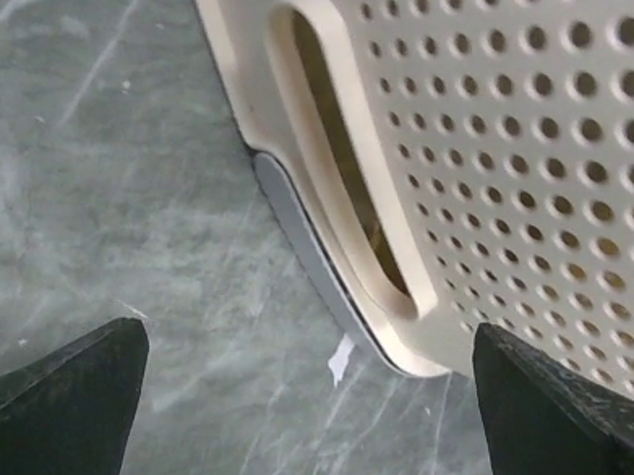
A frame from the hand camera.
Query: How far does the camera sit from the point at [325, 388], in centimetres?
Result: 29.0 centimetres.
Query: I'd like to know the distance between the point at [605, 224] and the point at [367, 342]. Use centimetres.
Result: 15.5 centimetres.
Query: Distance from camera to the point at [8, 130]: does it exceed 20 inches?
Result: No.
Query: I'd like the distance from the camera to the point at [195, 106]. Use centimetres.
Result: 22.8 centimetres.
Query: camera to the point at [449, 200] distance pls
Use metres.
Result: 0.183 metres.
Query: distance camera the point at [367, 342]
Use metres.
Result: 0.286 metres.
